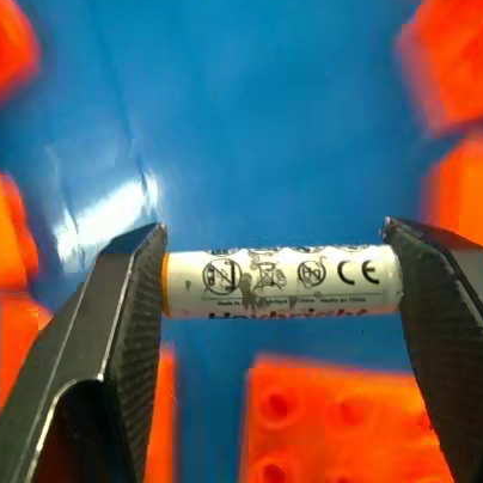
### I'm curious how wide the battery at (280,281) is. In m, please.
about 0.014 metres

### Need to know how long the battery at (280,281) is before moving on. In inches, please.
about 1.9 inches

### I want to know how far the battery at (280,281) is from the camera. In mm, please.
about 94 millimetres

